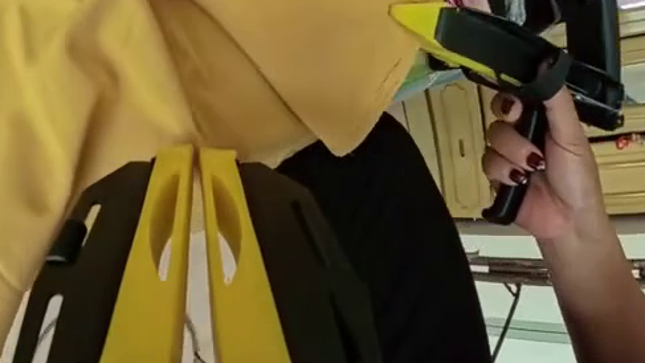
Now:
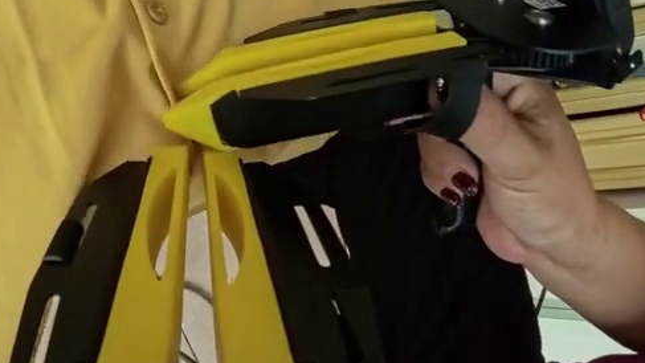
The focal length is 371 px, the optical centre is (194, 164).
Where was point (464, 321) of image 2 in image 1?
[416, 339]
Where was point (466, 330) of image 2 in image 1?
[418, 348]
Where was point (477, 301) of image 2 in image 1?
[430, 320]
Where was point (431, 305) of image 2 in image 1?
[384, 322]
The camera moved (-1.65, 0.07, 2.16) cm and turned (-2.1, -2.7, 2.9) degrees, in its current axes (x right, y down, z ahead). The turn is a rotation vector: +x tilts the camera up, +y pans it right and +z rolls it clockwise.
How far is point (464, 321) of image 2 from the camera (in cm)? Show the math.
In image 1: (416, 339)
Lens distortion: too large to triangulate
Estimated depth ≈ 30.2 cm
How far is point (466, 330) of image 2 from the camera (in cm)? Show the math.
In image 1: (418, 348)
Lens distortion: too large to triangulate
Estimated depth ≈ 29.7 cm
